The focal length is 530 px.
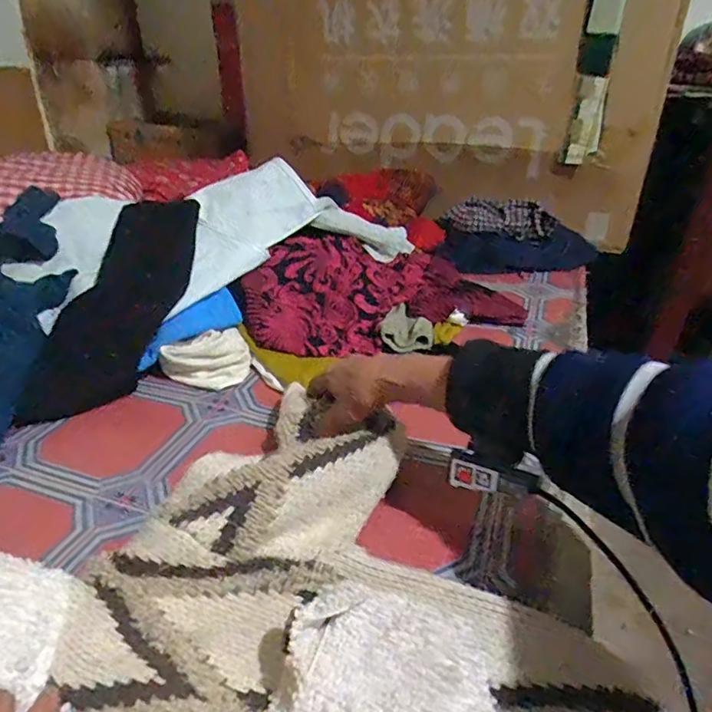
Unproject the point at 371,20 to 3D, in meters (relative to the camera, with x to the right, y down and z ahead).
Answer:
(0.035, -0.741, 1.162)

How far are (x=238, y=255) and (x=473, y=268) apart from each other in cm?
60.8

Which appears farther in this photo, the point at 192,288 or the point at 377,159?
the point at 377,159

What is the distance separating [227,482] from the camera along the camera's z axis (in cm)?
40.7

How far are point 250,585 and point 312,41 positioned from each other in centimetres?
124.4

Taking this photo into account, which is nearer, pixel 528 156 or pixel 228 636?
pixel 228 636

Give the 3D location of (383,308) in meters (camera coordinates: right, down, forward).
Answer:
(0.040, -0.069, 0.767)

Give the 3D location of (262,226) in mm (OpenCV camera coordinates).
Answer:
(-142, -195, 792)

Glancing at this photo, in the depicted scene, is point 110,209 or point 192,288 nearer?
point 192,288

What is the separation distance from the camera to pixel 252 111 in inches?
56.25

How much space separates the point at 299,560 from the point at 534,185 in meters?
1.09

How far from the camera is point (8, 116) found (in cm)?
196.3

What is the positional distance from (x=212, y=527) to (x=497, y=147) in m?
1.04

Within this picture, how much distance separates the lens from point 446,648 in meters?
0.34

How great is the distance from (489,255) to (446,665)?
3.103 feet

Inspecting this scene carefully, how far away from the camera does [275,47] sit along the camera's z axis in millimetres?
1265

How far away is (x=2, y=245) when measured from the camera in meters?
0.81

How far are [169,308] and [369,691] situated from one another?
0.52 metres

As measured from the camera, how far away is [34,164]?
3.362 feet

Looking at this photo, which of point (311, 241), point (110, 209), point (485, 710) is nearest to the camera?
point (485, 710)

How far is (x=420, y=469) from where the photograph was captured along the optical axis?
54.6 centimetres

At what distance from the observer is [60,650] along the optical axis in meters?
0.35

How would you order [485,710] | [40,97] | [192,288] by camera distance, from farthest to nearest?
[40,97], [192,288], [485,710]
